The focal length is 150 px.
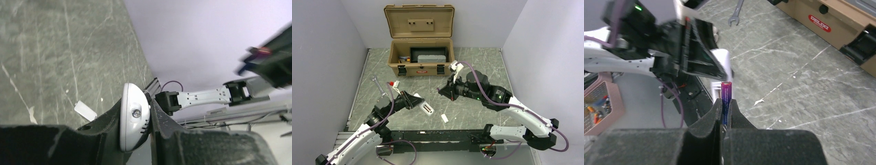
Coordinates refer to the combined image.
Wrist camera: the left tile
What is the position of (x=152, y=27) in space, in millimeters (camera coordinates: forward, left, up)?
(756, -34, 283)

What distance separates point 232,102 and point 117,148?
543mm

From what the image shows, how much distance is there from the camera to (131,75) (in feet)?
1.970

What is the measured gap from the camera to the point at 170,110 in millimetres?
498

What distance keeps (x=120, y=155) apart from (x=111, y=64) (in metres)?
0.423

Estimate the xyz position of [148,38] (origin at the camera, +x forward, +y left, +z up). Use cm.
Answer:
(78.0, -1.2, 23.7)

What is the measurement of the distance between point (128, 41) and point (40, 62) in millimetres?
414

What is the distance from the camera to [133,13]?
30.06 inches

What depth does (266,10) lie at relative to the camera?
59.0cm

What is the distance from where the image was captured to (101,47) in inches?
18.73

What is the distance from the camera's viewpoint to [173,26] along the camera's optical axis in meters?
0.722

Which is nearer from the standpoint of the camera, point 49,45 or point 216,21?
point 49,45

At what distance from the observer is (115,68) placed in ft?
1.685

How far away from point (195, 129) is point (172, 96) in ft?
1.390

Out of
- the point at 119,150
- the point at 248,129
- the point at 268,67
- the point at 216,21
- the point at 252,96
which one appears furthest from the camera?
the point at 216,21

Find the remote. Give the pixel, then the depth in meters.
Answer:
[135, 117], 0.093 meters

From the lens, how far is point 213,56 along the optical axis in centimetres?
70.6

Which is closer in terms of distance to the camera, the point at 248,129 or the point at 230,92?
the point at 230,92
